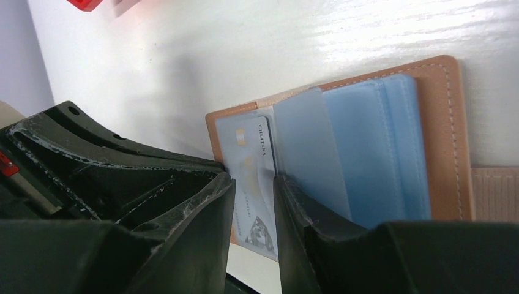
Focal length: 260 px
(1) I need the approach-axis distance from the fingertips to the silver-grey credit card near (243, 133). (in inches)
Solution: around 1.5 inches
